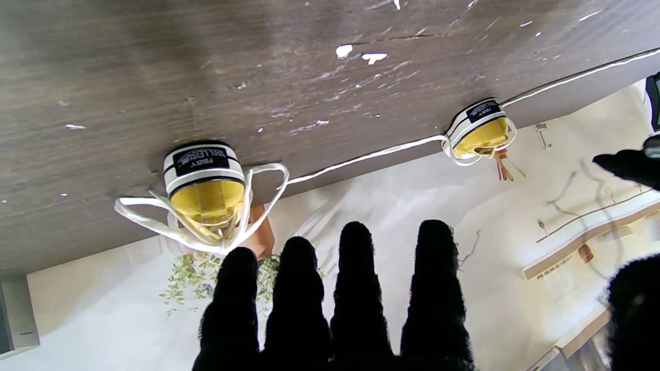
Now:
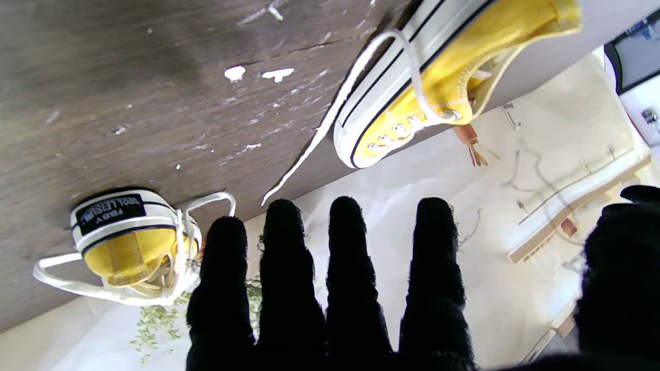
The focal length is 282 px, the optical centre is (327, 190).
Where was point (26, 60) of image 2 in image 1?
[218, 12]
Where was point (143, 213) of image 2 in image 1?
[227, 166]
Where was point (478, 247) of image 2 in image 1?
[493, 258]
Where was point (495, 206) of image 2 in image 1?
[516, 221]
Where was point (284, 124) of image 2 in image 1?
[354, 106]
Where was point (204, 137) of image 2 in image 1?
[293, 105]
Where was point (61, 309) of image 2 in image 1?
[101, 255]
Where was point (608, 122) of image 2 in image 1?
hidden
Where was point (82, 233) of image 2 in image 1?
[177, 174]
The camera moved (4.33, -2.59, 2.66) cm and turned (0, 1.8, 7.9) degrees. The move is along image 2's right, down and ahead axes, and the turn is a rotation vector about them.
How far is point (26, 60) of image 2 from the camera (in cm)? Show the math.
In image 1: (218, 12)
Lens distortion: too large to triangulate
Depth by eye ≈ 9.8 cm
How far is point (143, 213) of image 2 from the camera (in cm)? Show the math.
In image 1: (227, 166)
Lens distortion: small
Corrected for the turn = (227, 166) rotated by (0, -1.8, -7.9) degrees = (215, 180)
Shift in x = 215 - 143 = 72 px
Pixels from centre = 215 - 327 = -112 px
Depth = (focal length * move right - pixels from centre * move ahead) / shift = (282 * 4.33 - (-112) * 2.66) / 72 = (1221.06 - (-297.92)) / 72 = 1518.98 / 72 = 21.1 cm
